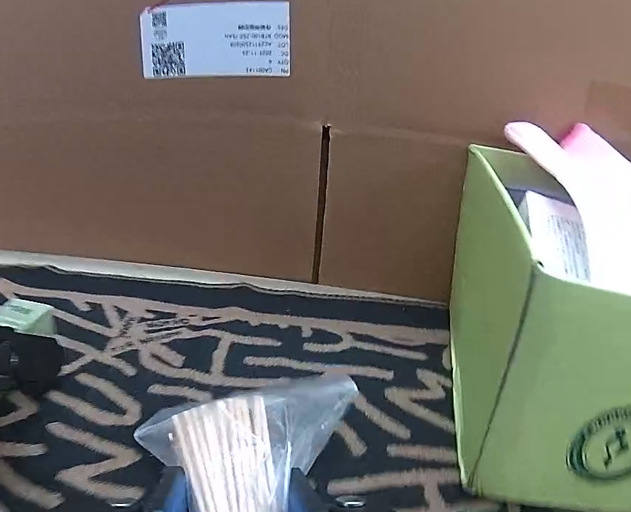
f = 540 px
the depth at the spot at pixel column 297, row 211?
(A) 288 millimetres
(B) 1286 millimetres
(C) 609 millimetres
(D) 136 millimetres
(A) 288 millimetres
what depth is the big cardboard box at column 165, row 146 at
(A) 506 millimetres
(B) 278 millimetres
(B) 278 millimetres
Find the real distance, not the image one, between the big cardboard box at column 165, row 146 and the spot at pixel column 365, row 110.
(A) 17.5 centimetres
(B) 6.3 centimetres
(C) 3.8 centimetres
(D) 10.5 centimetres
(D) 10.5 centimetres
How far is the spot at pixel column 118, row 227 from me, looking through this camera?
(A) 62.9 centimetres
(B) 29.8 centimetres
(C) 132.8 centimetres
(B) 29.8 centimetres
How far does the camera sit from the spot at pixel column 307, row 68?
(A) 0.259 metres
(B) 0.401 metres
(A) 0.259 metres
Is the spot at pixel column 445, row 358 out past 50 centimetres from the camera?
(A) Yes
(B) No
(B) No
